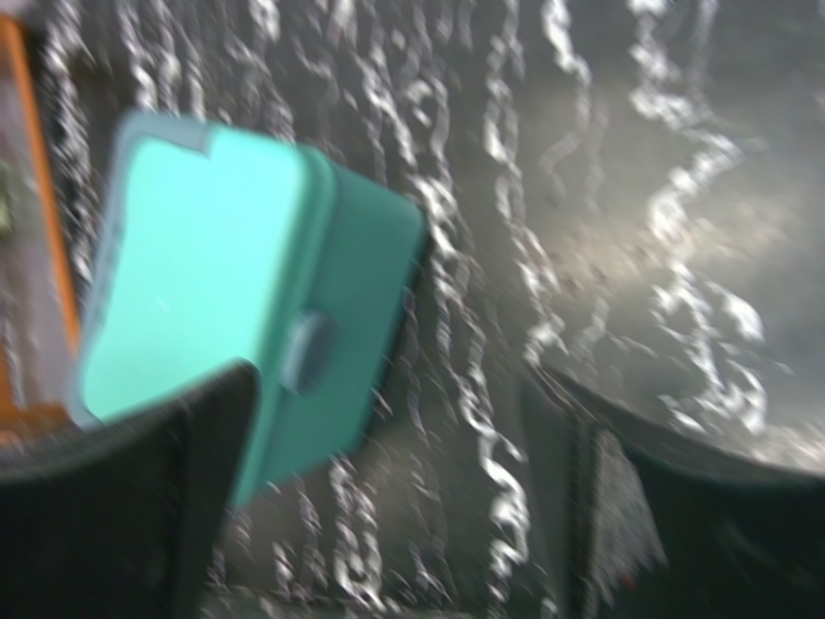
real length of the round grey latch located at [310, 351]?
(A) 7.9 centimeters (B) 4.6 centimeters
(B)

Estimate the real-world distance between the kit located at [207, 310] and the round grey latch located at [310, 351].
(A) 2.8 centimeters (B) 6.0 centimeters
(B)

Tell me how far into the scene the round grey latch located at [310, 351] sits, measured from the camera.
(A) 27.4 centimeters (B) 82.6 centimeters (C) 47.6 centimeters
(A)

